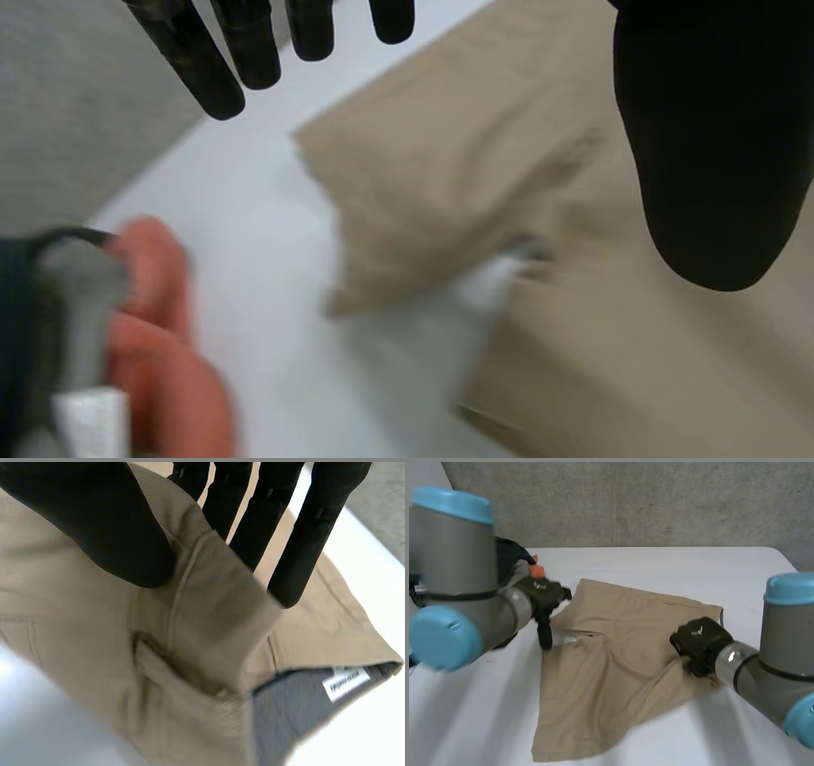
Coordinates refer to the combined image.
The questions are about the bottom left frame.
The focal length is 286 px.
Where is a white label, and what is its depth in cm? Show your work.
Location: (346, 682)
Opposite edges: (338, 670), (351, 690)
Span in the image = sqrt((351 - 338)**2 + (690 - 670)**2) = 24 px
Actual span ~ 2.0 cm
Distance = focal length * actual span / span in the image = 286 * 2.0 / 24 = 23.8 cm
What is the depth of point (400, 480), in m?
0.558
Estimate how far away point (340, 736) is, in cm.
21.6
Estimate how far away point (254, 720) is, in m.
0.189
